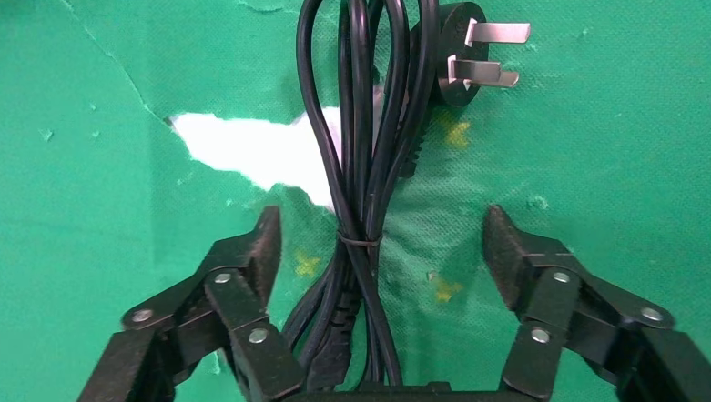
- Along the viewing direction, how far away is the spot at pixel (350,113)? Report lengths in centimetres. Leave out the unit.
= 14.4
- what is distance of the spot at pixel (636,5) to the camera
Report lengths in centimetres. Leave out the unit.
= 14.5
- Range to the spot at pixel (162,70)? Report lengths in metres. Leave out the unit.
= 0.190
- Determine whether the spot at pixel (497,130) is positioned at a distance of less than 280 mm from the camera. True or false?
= true
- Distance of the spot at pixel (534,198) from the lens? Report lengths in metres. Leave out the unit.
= 0.162
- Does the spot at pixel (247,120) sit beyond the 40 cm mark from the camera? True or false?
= false
